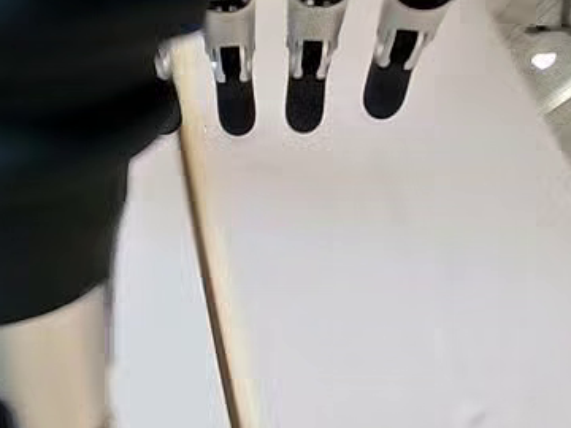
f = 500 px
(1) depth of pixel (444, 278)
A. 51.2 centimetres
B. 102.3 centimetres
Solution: B.
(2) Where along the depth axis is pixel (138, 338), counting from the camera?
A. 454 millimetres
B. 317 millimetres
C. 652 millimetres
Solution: C.
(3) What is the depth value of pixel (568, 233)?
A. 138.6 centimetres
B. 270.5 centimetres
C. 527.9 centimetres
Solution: A.
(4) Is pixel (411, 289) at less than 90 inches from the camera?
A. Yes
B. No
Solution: A.
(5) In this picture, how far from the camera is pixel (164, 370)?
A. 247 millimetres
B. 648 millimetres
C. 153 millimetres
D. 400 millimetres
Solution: B.
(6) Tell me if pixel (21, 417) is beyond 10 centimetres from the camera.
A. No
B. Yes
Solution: B.
